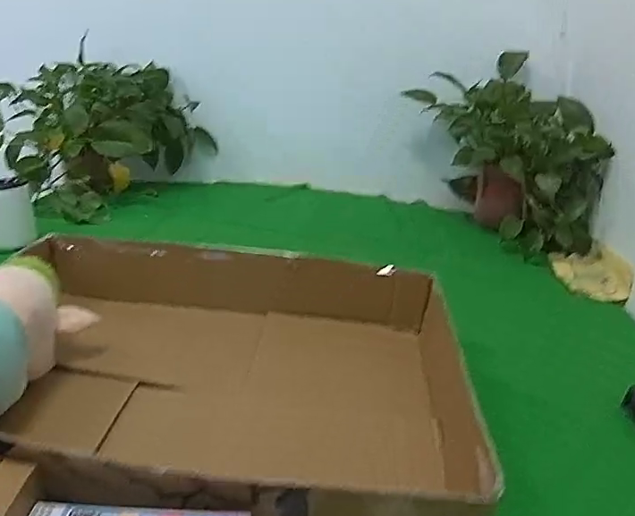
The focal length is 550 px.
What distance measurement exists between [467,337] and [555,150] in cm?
54.9

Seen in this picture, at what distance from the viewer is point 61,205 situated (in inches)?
38.98

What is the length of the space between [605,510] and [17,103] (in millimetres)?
1240

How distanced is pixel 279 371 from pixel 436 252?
0.512m

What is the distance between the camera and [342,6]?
1155 millimetres

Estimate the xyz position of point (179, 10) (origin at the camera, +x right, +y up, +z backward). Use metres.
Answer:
(-0.280, 0.586, -1.160)

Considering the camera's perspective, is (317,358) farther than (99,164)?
No

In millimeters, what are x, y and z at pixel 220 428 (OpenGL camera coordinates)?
(-72, -128, -396)

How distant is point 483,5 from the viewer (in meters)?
1.134

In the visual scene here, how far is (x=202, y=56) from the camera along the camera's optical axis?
3.927 feet

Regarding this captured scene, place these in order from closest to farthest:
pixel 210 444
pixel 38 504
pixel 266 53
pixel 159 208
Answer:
pixel 38 504, pixel 210 444, pixel 159 208, pixel 266 53

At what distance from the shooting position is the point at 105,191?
1059 millimetres

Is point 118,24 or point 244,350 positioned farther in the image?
point 118,24

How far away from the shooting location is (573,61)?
1109 mm

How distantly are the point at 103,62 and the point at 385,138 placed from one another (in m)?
0.676

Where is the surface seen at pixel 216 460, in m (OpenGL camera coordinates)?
(-0.068, -0.140, -0.360)

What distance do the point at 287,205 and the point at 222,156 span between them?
0.254 metres

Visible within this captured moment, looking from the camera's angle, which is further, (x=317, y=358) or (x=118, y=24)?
(x=118, y=24)

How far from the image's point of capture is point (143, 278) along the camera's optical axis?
23.22 inches

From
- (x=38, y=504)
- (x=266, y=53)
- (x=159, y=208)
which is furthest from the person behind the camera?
(x=266, y=53)

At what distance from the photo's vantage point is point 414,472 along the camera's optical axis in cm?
37.2

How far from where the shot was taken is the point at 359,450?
1.280 ft

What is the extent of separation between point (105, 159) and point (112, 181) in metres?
0.049
